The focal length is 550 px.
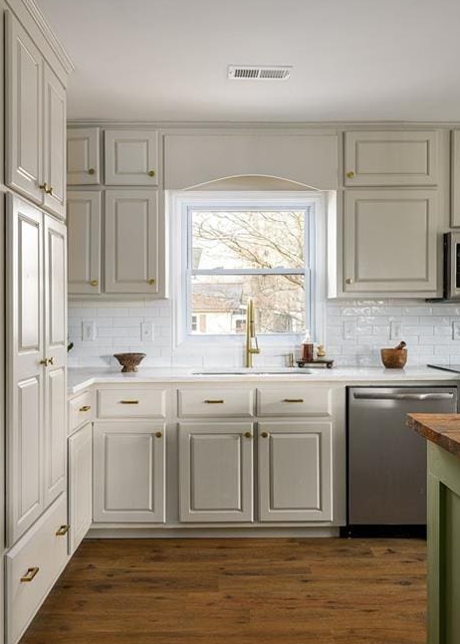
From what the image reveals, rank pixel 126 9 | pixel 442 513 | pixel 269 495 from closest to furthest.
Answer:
pixel 442 513, pixel 126 9, pixel 269 495

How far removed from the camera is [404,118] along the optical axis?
3404 mm

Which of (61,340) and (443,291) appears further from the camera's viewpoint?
(443,291)

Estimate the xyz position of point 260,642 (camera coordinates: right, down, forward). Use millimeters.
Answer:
(118, 1243, 2131)

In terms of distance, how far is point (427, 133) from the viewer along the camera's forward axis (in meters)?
3.46

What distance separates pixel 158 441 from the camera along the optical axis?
3140mm

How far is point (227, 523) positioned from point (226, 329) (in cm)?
128

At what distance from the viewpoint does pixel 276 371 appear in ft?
11.6

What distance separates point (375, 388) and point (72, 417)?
5.49 feet

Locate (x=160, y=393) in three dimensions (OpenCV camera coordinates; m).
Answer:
(-0.40, 0.41, 3.16)

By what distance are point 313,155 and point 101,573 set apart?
105 inches

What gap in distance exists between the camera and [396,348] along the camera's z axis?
348cm

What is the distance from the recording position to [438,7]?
220 centimetres

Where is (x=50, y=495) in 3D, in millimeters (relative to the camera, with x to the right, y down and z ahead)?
(-751, 724, 2299)

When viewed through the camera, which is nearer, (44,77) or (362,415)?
(44,77)

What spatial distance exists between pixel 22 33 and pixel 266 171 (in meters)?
1.72

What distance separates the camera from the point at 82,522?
283 centimetres

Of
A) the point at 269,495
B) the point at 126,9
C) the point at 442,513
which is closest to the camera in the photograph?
the point at 442,513

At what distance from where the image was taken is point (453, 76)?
2.82 metres

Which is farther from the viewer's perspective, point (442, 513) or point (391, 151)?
point (391, 151)

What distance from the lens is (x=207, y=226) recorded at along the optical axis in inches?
151

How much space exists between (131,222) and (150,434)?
1.30m

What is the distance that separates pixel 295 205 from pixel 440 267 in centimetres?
105
